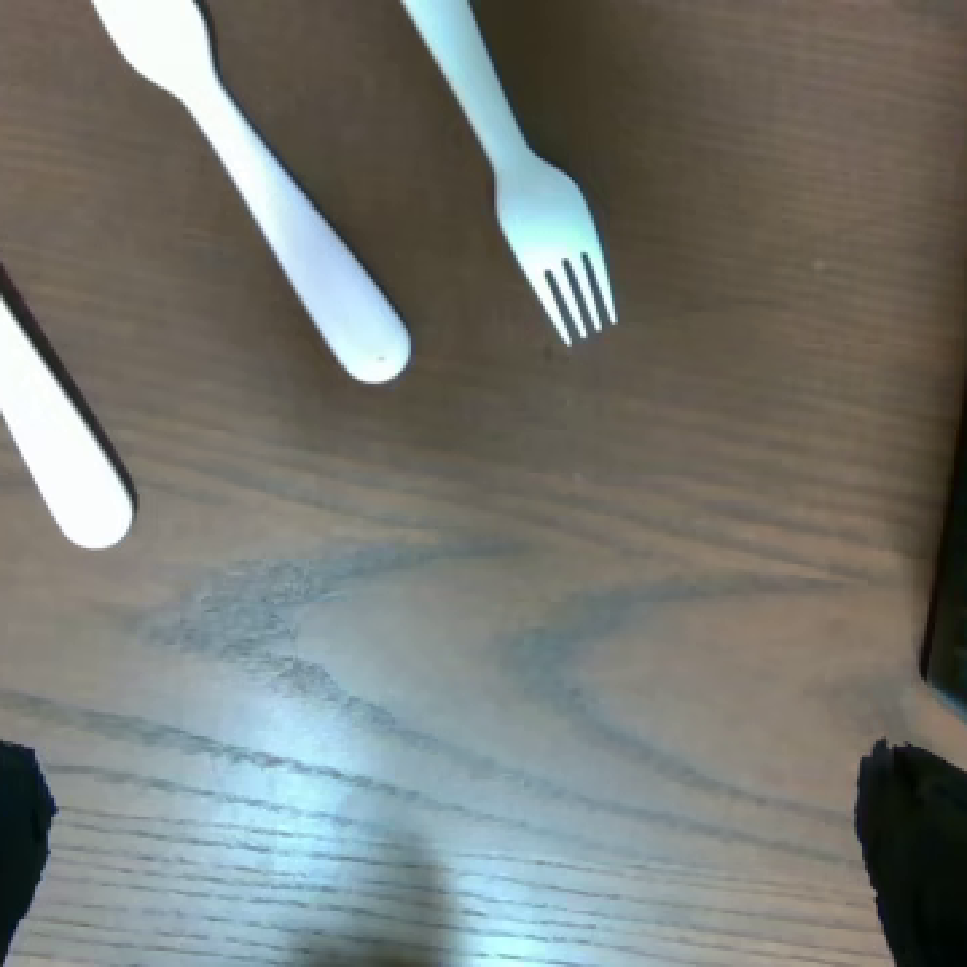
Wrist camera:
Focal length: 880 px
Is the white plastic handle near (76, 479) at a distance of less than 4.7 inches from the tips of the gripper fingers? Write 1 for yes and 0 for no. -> 0
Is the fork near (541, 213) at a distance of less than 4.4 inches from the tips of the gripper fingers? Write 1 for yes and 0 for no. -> 0
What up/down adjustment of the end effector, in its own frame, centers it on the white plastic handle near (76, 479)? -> down 1.6 inches
